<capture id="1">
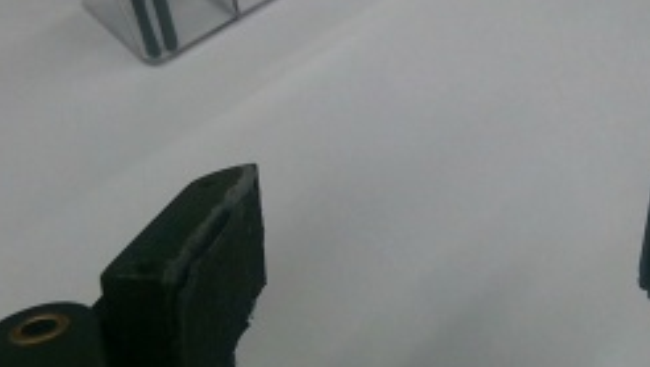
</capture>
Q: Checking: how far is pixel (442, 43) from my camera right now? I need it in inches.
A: 9.5
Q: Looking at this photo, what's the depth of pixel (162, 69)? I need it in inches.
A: 9.5
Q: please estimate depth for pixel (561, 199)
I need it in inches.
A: 7.8
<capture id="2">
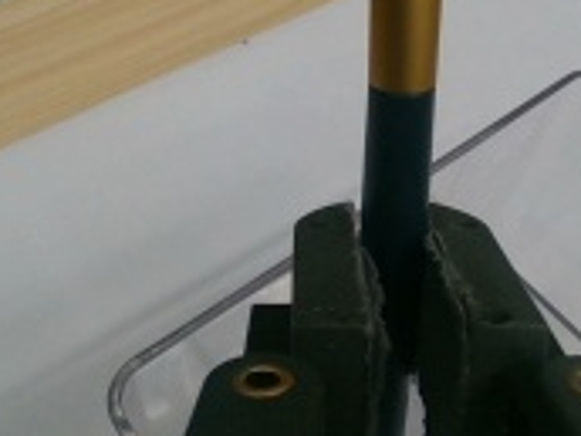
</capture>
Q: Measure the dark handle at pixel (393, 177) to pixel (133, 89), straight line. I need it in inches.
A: 8.3
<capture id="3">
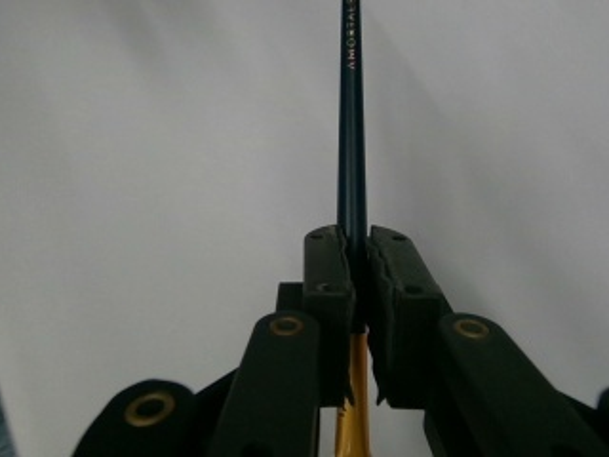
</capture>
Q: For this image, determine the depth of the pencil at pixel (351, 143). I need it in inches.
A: 3.6
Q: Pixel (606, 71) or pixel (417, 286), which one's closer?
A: pixel (417, 286)
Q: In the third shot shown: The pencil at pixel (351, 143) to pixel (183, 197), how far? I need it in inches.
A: 3.8
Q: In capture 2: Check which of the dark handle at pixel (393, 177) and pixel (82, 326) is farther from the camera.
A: pixel (82, 326)
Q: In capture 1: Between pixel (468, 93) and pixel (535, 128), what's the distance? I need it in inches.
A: 1.2
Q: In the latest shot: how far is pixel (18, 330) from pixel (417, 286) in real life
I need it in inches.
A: 6.4
